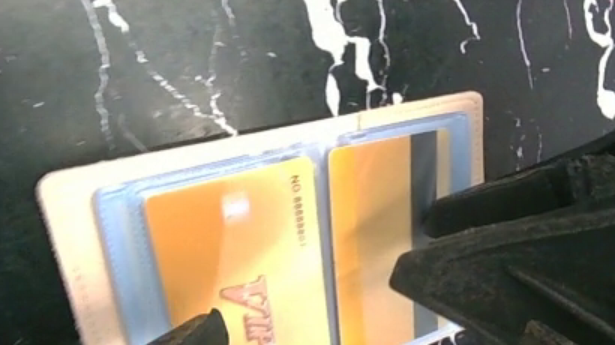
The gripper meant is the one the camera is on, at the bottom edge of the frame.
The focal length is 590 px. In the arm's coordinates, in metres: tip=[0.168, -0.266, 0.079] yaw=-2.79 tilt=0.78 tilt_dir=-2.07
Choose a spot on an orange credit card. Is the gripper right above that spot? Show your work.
Orange credit card: pixel (234, 240)
Going straight down, the gripper lands at: (269, 262)
Offset right in the image ≈ -0.011 m
Offset up in the image ≈ 0.010 m
Image right, in the arm's axes = (cos(yaw), sin(yaw)) = (cos(-2.79), sin(-2.79)) = (-0.939, -0.344)
Image up, in the arm's axes = (-sin(yaw), cos(yaw)) = (0.344, -0.939)
Move = offset right × image right + offset up × image up = -0.011 × (-0.939, -0.344) + 0.010 × (0.344, -0.939) = (0.014, -0.006) m
New position = tip + move = (0.168, -0.266) + (0.014, -0.006) = (0.182, -0.272) m
Length of the move = √(0.014² + (-0.006)²) = 0.015 m
Lined up (within 0.02 m)? 0.015 < 0.02, so yes
